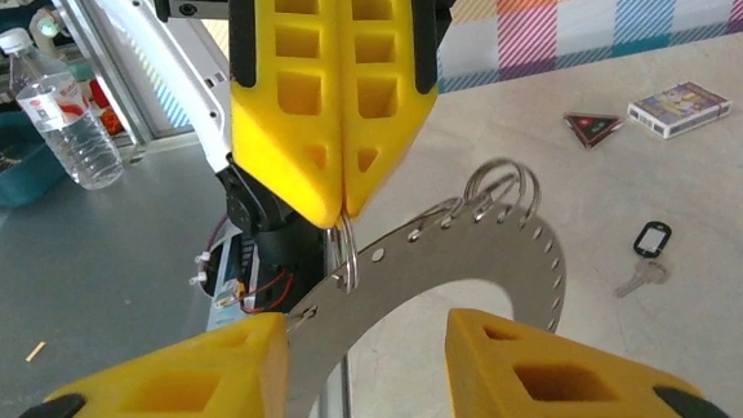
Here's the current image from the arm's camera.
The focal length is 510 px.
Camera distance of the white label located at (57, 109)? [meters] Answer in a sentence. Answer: The white label located at (57, 109) sits 0.629 meters from the camera.
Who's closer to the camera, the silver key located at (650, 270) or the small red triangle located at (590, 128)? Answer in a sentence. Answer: Comparing the silver key located at (650, 270) and the small red triangle located at (590, 128), the smaller distance from the camera belongs to the silver key.
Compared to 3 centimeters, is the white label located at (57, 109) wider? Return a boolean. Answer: true
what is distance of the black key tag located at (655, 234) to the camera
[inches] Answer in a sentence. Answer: In this image, the depth of the black key tag located at (655, 234) is roughly 18.3 inches.
